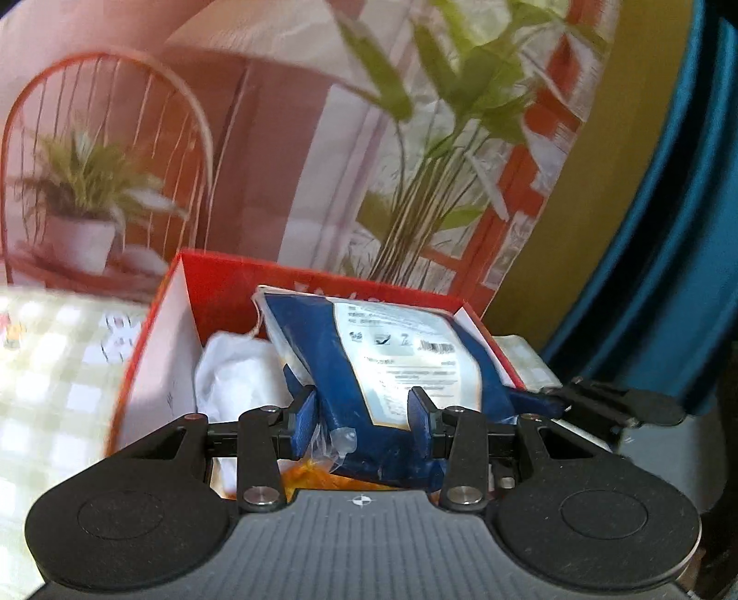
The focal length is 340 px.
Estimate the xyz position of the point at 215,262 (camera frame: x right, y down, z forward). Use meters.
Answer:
(-0.131, -0.044, 0.287)

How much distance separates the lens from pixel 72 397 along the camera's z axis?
23.9 centimetres

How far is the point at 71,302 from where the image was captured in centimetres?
32.9

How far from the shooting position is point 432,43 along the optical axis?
13.27 inches

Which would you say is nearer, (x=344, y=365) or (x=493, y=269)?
(x=344, y=365)

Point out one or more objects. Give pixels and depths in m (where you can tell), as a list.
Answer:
- green-and-white checked tablecloth (55, 369)
- blue curtain (668, 231)
- open red box (221, 285): 0.302 m
- white label (391, 369): 0.174 m

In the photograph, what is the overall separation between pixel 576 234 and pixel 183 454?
73.1 cm

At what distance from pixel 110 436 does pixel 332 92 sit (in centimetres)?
41.5

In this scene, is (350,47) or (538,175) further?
(538,175)

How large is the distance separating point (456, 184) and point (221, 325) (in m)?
0.366

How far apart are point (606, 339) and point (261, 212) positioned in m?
0.743

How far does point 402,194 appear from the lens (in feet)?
1.520

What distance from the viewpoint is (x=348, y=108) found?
0.380 m

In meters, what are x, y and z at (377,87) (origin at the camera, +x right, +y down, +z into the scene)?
(0.019, -0.281, 0.368)

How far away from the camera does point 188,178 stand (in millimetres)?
390

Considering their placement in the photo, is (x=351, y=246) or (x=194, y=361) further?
(x=351, y=246)

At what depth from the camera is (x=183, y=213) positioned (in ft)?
1.368

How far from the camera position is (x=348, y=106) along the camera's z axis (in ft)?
1.240
